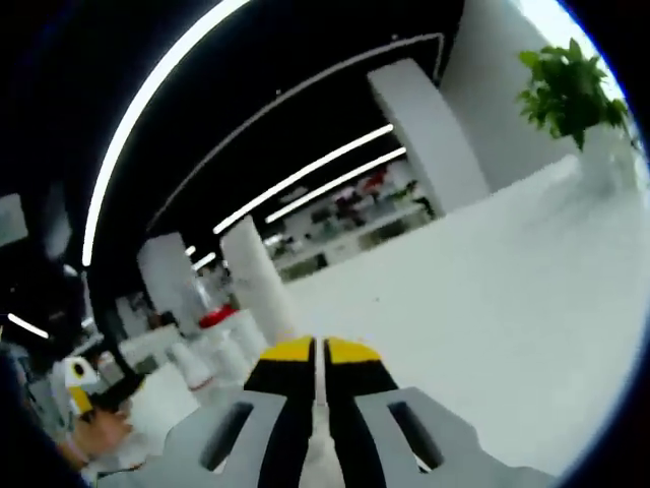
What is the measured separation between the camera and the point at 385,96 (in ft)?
7.125

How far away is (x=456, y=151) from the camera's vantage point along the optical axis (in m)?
2.033

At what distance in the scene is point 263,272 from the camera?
15.8cm

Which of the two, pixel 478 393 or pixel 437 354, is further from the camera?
pixel 437 354

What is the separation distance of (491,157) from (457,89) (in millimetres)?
1198

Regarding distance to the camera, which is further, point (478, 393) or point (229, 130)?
point (229, 130)

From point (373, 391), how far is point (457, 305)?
0.758ft

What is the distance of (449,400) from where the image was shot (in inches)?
4.43

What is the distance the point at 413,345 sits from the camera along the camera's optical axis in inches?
8.25

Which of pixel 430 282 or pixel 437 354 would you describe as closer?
pixel 437 354

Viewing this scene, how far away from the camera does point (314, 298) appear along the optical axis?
619 millimetres

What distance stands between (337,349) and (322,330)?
29.5 cm

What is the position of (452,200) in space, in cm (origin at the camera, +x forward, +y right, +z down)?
(217.0, 152.3, -50.3)

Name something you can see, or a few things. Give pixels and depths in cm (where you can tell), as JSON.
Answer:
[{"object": "tube", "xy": [256, 290], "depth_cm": 16.0}, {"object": "plant", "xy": [569, 92]}, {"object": "red-marked bottles", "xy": [192, 364], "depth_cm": 14.2}]

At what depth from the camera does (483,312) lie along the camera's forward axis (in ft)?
0.600

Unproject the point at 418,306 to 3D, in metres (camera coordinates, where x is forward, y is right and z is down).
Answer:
(0.287, 0.142, 0.093)

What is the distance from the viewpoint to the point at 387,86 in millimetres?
2127

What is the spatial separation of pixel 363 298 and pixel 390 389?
15.15 inches
